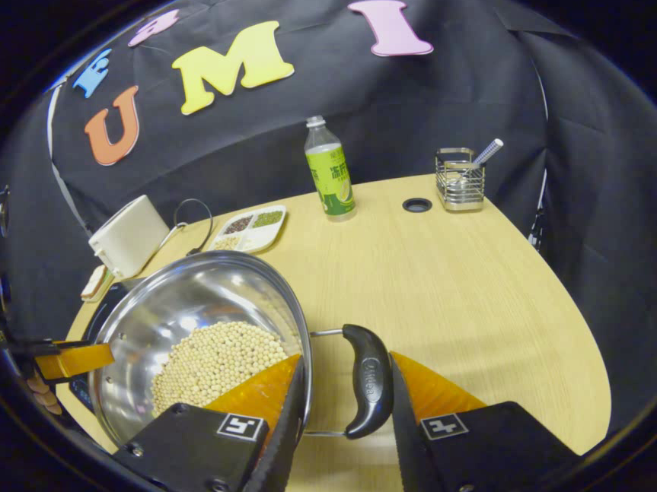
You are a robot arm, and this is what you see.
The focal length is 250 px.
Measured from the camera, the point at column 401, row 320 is 24 centimeters away.
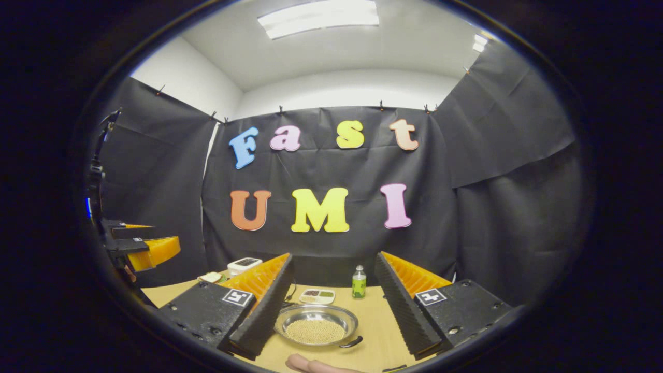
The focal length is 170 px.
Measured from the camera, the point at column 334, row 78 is 179 centimeters away.
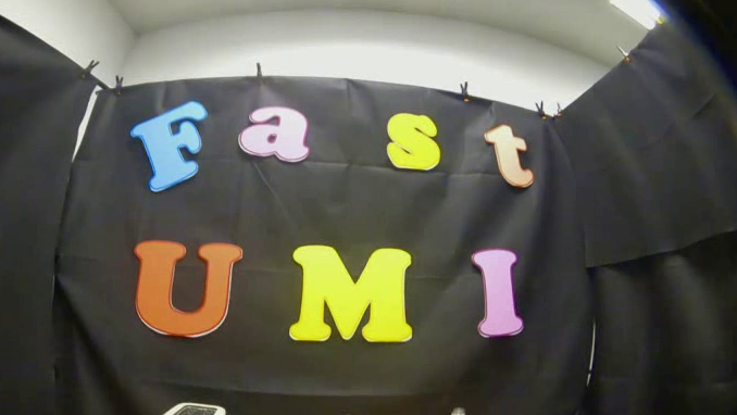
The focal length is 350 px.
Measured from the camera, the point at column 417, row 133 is 120 centimeters away.
